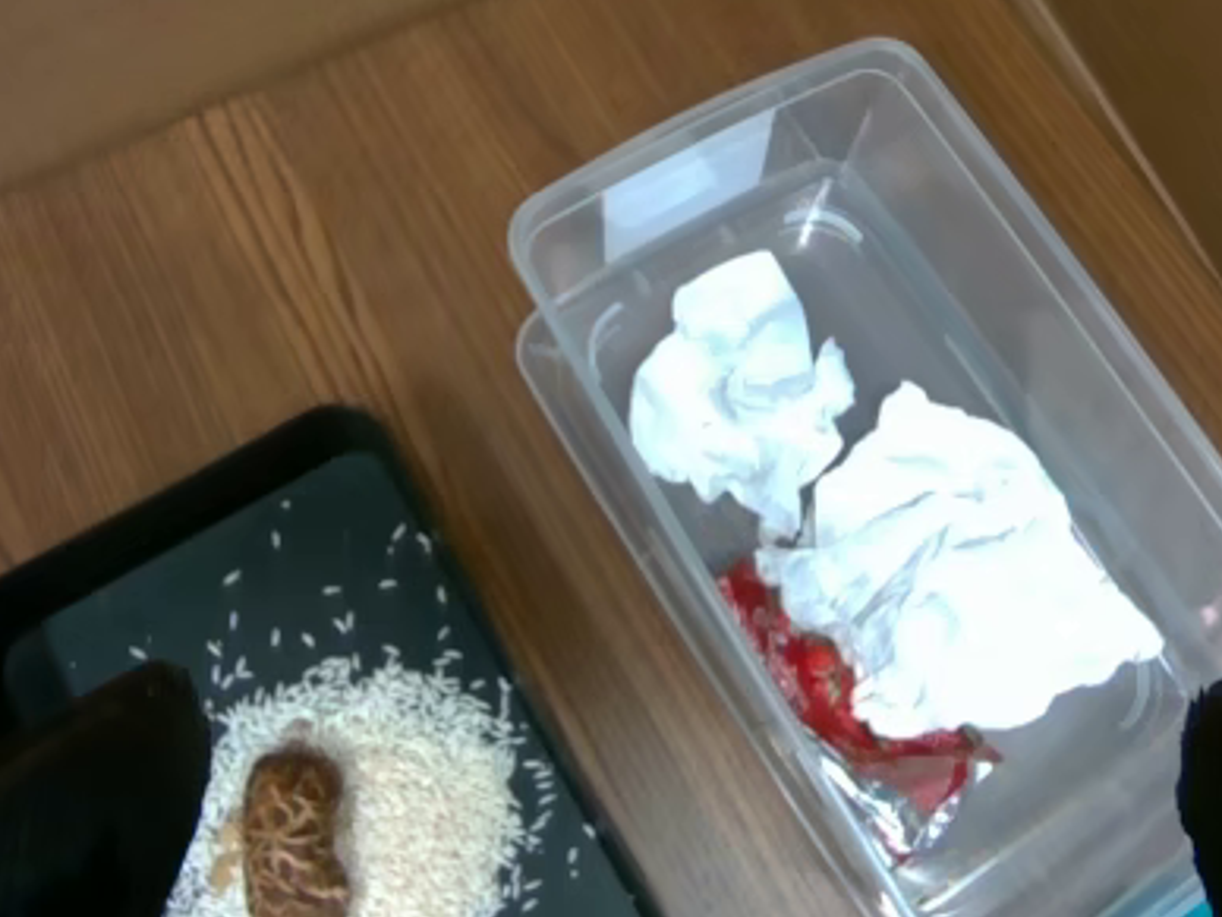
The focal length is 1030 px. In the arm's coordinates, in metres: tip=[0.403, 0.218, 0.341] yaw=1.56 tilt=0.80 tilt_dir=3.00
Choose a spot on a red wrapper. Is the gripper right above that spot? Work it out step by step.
Red wrapper: at (810, 672)
Where the gripper would land: (583, 713)
Error right in the image ≈ 0.089 m
Error up in the image ≈ 0.016 m
Image right, in the arm's axes = (cos(yaw), sin(yaw)) = (cos(1.56), sin(1.56)) = (0.011, 1.000)
Image up, in the arm's axes = (-sin(yaw), cos(yaw)) = (-1.000, 0.011)
Move = error right · image right + error up · image up = 0.089 · (0.011, 1.000) + 0.016 · (-1.000, 0.011) = (-0.015, 0.089) m
Goal = tip + move = (0.403, 0.218) + (-0.015, 0.089) = (0.388, 0.307) m
Distance to move = √((-0.015)² + 0.089²) = 0.090 m
Lined up (within 0.02 m)? 0.090 ≥ 0.02, so no
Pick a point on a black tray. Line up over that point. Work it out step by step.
Black tray: at (102, 612)
Where the gripper would land: (583, 713)
Error right in the image ≈ -0.193 m
Error up in the image ≈ 0.035 m
Image right, in the arm's axes = (cos(yaw), sin(yaw)) = (cos(1.56), sin(1.56)) = (0.011, 1.000)
Image up, in the arm's axes = (-sin(yaw), cos(yaw)) = (-1.000, 0.011)
Move = error right · image right + error up · image up = -0.193 · (0.011, 1.000) + 0.035 · (-1.000, 0.011) = (-0.037, -0.193) m
Goal = tip + move = (0.403, 0.218) + (-0.037, -0.193) = (0.366, 0.025) m
Distance to move = √((-0.037)² + (-0.193)²) = 0.197 m
Lined up already (within 0.02 m)? 0.197 ≥ 0.02, so no
